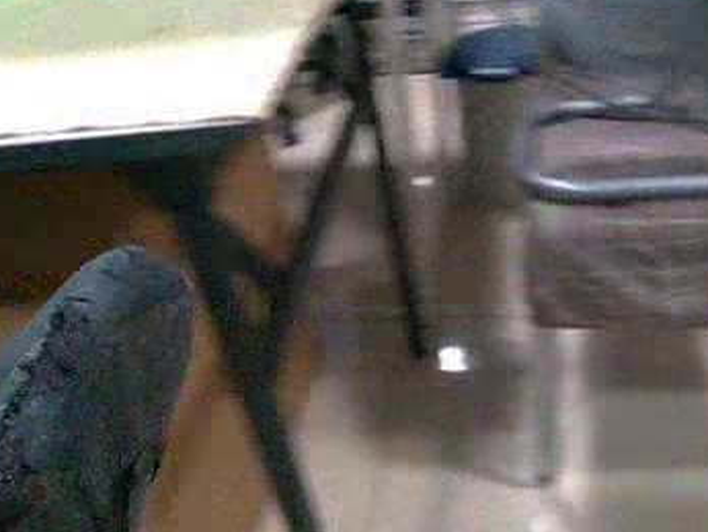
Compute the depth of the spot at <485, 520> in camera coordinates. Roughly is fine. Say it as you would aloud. thirty-nine inches
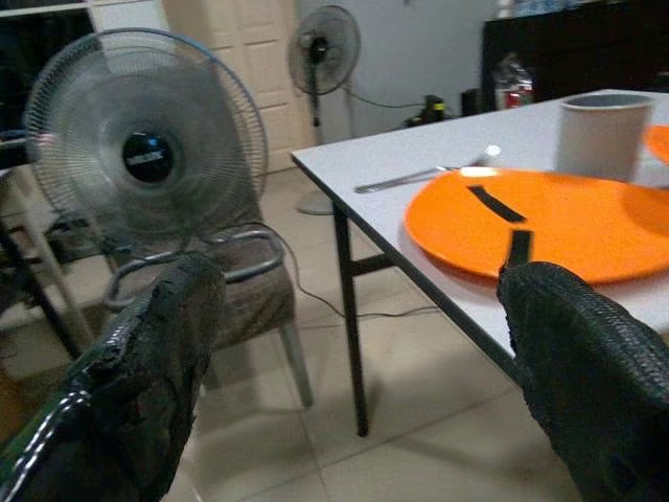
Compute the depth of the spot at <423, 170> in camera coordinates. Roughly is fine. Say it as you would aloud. twenty-four inches
